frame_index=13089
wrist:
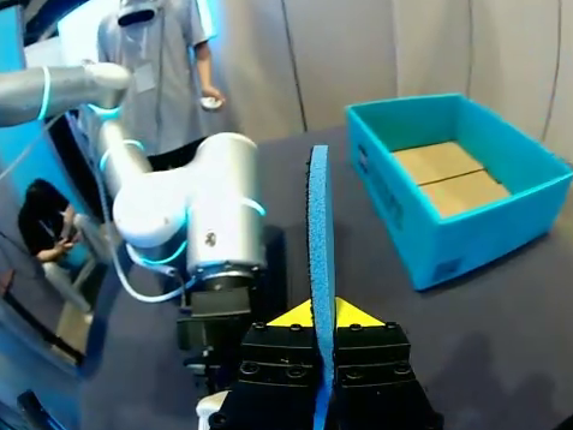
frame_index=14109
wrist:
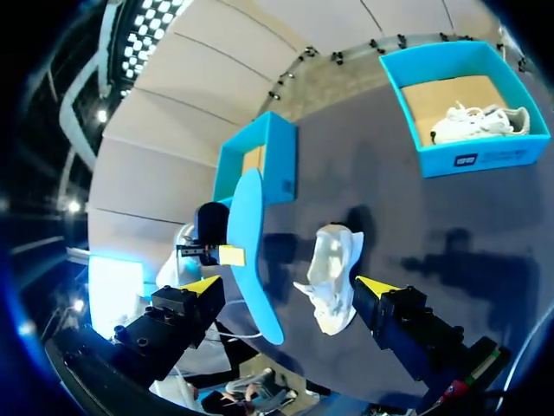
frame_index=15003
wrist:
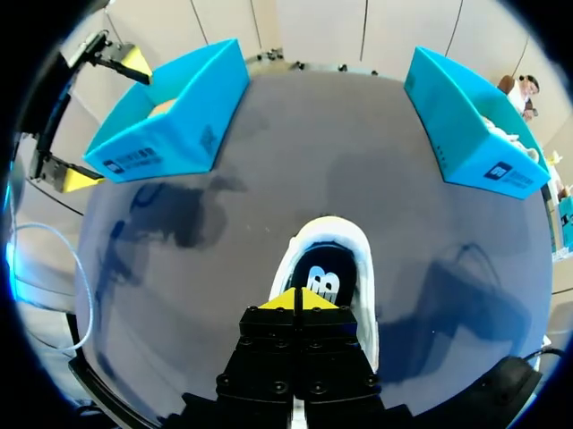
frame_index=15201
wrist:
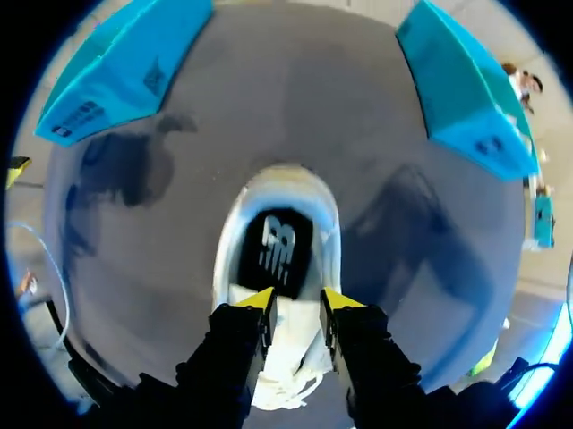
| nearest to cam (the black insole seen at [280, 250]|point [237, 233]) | Point [237, 233] |
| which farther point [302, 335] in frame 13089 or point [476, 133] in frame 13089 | Point [476, 133] in frame 13089 |
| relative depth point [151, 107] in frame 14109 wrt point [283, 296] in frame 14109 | 72.9 centimeters |
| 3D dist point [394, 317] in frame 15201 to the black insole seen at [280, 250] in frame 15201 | 20.5 centimeters |
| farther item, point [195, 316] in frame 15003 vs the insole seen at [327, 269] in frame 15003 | Point [195, 316] in frame 15003 |
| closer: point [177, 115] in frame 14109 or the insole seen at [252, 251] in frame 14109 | The insole seen at [252, 251] in frame 14109 |
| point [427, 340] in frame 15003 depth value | 18.2 centimeters |
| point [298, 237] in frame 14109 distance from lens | 58.0 centimeters |
